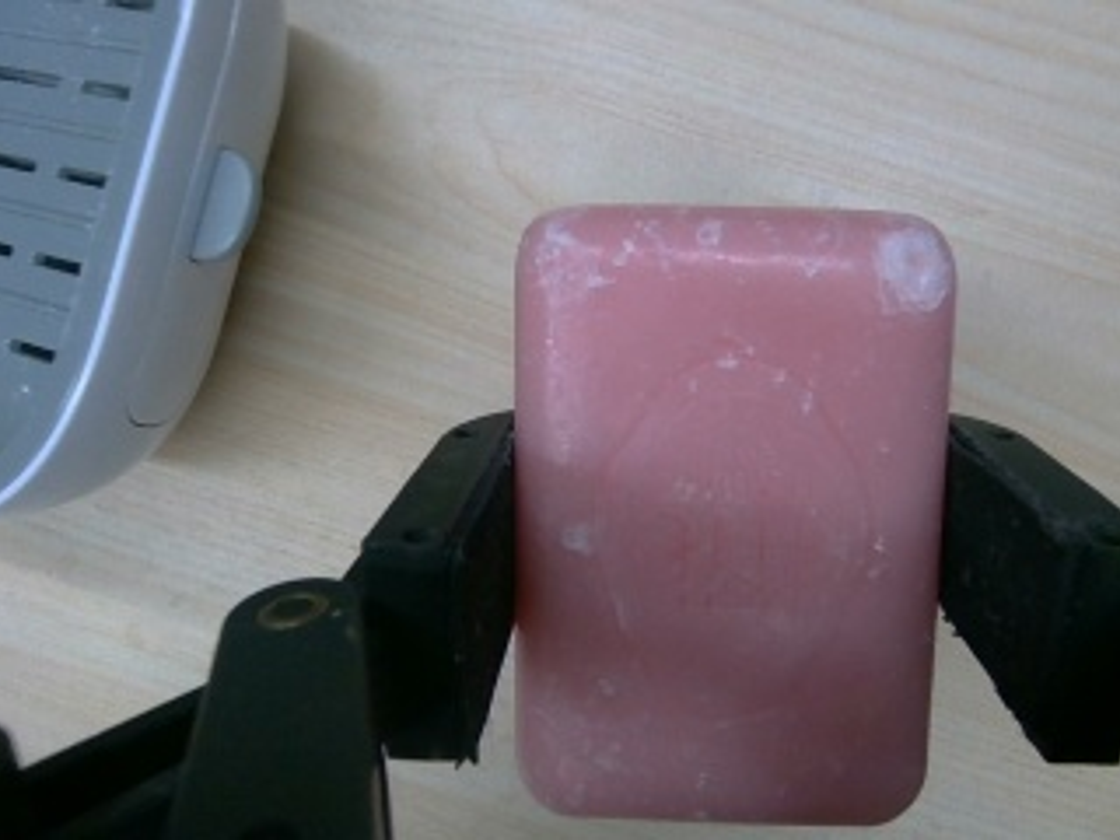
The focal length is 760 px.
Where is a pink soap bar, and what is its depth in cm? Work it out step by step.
Location: (736, 330)
Endpoints: (520, 509), (940, 520)
Apparent span = √((940 − 520)² + (520 − 509)²) = 420 px
True span ≈ 4.8 cm
Depth = focal length × true span ÷ apparent span = 760 × 4.8 ÷ 420 = 8.7 cm
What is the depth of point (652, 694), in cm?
8.5
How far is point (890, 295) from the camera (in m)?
0.082
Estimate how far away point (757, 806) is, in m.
0.086
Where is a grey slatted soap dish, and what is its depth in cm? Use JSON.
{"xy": [99, 103], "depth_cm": 13.6}
